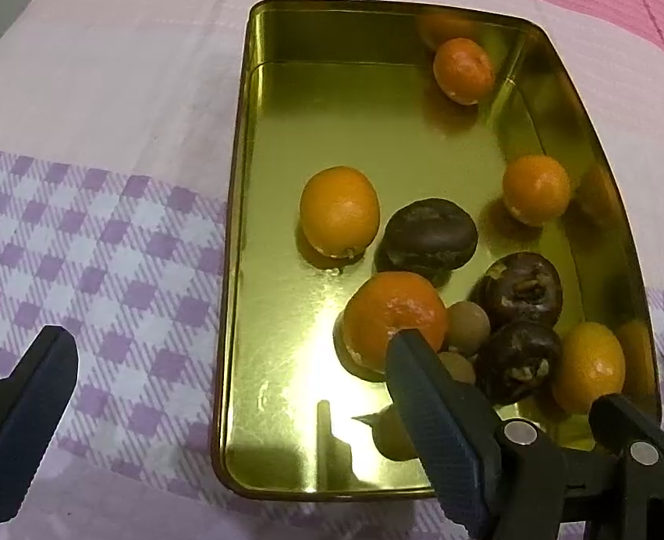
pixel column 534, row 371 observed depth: 7 inches
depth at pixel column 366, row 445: 8 inches
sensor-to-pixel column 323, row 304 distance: 8 inches
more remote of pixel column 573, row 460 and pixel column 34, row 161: pixel column 34, row 161
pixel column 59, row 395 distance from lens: 4 inches
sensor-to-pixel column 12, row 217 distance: 8 inches
